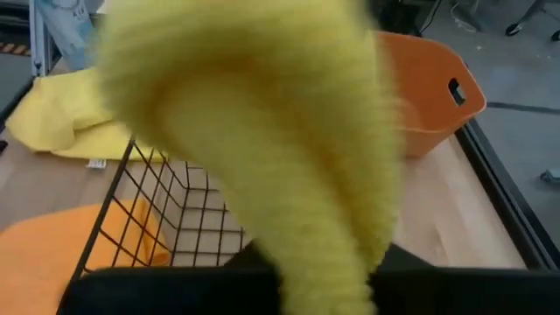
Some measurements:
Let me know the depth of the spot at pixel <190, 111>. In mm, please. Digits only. 62
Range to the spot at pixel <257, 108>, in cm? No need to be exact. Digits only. 6
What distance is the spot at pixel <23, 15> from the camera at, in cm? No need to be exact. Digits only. 52
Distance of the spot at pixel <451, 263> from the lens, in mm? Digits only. 364
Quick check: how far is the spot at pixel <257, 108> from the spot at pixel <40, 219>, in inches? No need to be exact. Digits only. 14
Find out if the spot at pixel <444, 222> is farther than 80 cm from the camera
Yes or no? No.
